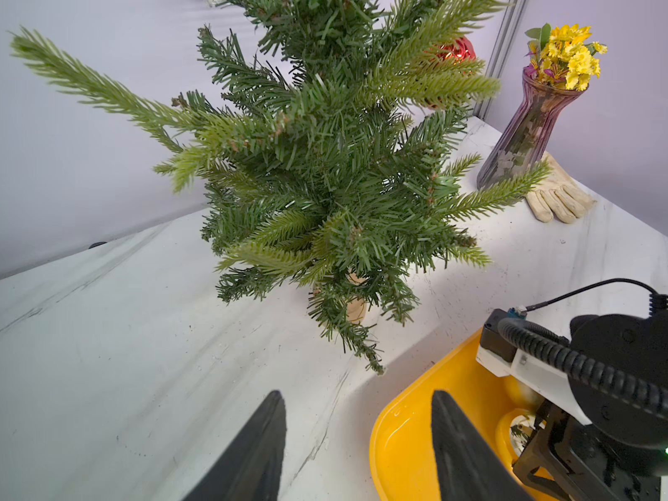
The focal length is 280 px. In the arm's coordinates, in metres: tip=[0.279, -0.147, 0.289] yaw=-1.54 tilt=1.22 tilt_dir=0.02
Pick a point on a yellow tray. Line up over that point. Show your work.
Yellow tray: pixel (405, 433)
Spot straight below the gripper: (354, 486)
Offset right in the picture: about 0.057 m
Offset up in the picture: about 0.044 m
Picture right, in the arm's axes = (cos(yaw), sin(yaw)) = (cos(-1.54), sin(-1.54)) = (0.031, -1.000)
Picture up, in the arm's axes = (-sin(yaw), cos(yaw)) = (1.000, 0.031)
Move = offset right * picture right + offset up * picture up = 0.057 * (0.031, -1.000) + 0.044 * (1.000, 0.031) = (0.046, -0.056) m
Goal = tip + move = (0.279, -0.147) + (0.046, -0.056) = (0.325, -0.203) m
Distance to move = sqrt(0.046^2 + (-0.056)^2) = 0.072 m
Lined up already (within 0.02 m)? 0.072 >= 0.02, so no
